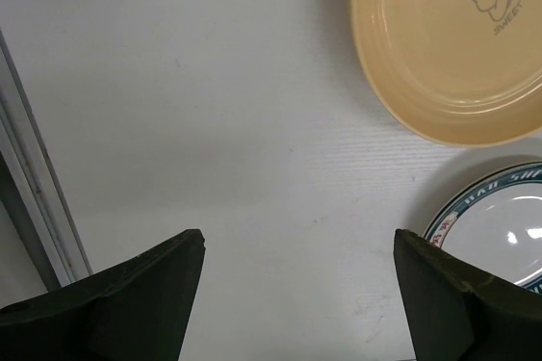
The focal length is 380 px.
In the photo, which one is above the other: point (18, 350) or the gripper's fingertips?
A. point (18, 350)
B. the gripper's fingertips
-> B. the gripper's fingertips
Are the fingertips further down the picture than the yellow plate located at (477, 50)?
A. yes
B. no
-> A. yes
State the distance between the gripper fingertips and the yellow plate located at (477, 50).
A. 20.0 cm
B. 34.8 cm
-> A. 20.0 cm
